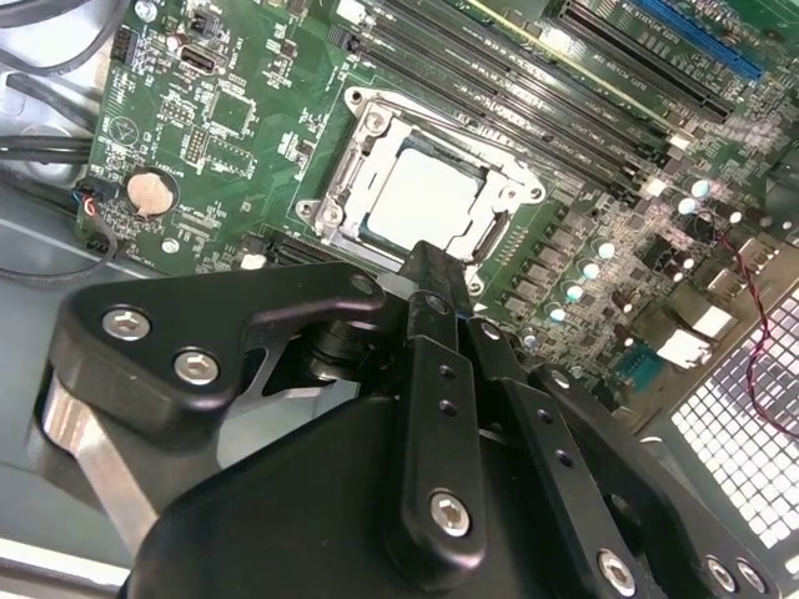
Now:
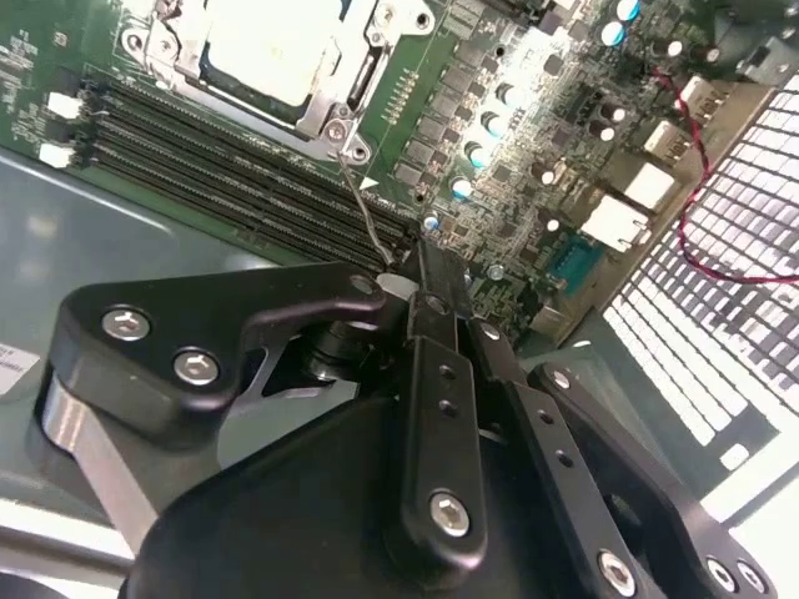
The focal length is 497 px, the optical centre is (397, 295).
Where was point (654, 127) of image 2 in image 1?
[717, 273]
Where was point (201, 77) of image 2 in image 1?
[358, 237]
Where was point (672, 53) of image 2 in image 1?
[733, 220]
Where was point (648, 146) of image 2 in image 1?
[710, 287]
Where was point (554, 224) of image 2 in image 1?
[630, 341]
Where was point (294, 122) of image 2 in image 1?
hidden
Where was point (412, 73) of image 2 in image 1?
[523, 228]
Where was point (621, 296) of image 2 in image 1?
[687, 405]
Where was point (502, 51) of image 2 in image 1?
[596, 213]
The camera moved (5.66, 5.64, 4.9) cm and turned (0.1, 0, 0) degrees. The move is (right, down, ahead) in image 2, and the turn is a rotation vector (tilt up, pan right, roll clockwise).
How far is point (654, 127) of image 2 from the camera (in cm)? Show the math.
Same point in image 1: (717, 273)
Lens distortion: small
With the camera's turn undone = (717, 273) rotated by (-0.1, 0, 0) degrees = (717, 274)
Parallax in y = 274 - 127 = 147 px
Pixels from centre = 274 - 295 = -21 px
Depth = (focal length * move down - pixels from centre * move ahead) / parallax = (497 * 5.64 - (-21) * 4.9) / 147 = (2803.08 - (-102.9)) / 147 = 2905.98 / 147 = 19.8 cm
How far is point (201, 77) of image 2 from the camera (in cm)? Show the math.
Same point in image 1: (358, 237)
Lens distortion: small
With the camera's turn undone = (358, 237) rotated by (-0.1, 0, 0) degrees = (358, 238)
Parallax in y = 238 - 77 = 161 px
Pixels from centre = 238 - 295 = -57 px
Depth = (focal length * move down - pixels from centre * move ahead) / parallax = (497 * 5.64 - (-57) * 4.9) / 161 = (2803.08 - (-279.3)) / 161 = 3082.38 / 161 = 19.1 cm
